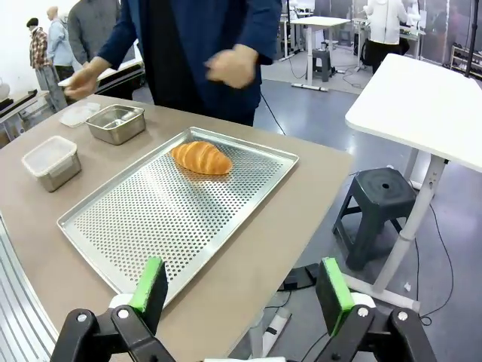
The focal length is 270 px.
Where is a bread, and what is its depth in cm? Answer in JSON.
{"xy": [199, 156], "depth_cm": 51.8}
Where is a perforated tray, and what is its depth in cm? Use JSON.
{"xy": [171, 213], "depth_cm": 46.0}
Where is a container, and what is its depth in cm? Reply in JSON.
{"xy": [49, 169], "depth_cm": 50.6}
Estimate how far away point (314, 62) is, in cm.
355.0
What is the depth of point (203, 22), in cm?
65.5
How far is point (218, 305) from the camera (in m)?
0.33
